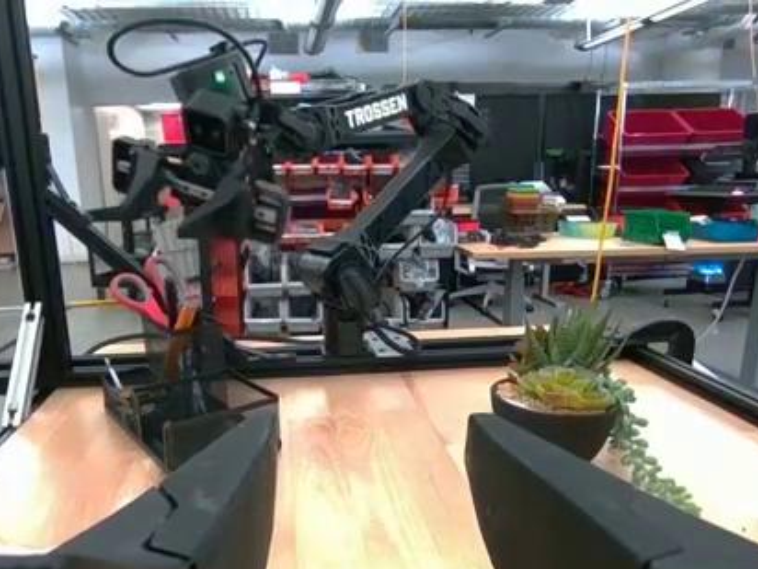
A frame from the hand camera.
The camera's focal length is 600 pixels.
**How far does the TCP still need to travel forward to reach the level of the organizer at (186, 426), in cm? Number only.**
34

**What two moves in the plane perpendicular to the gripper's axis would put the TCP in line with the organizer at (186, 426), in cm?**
left 12, down 19

